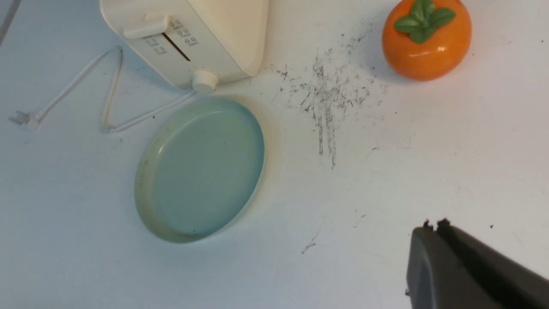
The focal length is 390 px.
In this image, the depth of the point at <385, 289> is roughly 34.6 cm.
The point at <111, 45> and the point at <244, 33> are 36.6 cm apart.
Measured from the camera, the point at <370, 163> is 39.6 cm away.
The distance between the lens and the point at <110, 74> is 66.5 cm.
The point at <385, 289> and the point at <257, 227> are 14.9 cm apart.
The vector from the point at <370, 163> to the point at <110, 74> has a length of 49.1 cm.
